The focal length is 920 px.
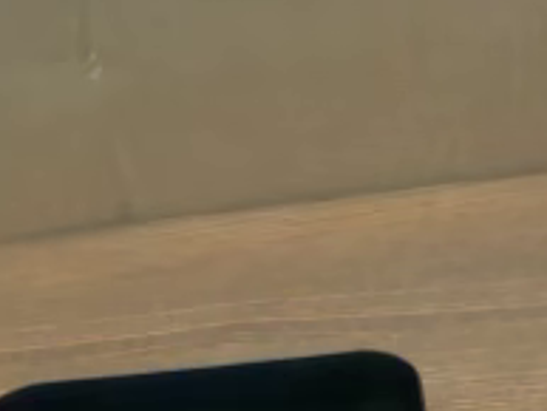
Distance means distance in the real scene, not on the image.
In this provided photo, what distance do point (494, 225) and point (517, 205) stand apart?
1.27 inches

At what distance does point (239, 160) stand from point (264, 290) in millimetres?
127

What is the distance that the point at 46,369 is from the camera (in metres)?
0.491

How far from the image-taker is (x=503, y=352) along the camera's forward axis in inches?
17.46

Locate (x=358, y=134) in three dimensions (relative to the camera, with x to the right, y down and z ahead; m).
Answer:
(0.054, -0.046, 0.620)

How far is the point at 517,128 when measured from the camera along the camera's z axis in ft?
2.014

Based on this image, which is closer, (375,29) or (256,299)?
(256,299)

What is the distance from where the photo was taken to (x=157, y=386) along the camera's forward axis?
1.290 feet

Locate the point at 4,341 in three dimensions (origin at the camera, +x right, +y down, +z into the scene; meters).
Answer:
(-0.158, 0.080, 0.525)

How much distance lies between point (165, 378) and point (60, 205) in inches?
11.53

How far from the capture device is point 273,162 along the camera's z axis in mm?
632

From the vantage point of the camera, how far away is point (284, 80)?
605mm

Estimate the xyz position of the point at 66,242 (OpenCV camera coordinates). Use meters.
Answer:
(-0.147, 0.026, 0.642)

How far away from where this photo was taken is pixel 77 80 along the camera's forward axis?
609 millimetres

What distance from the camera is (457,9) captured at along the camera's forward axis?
579 mm

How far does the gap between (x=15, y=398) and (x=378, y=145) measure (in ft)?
1.048

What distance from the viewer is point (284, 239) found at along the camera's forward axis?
0.591m

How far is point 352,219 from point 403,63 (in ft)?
0.339

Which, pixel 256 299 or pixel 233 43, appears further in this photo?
pixel 233 43

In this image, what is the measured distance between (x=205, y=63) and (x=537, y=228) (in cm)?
22.9
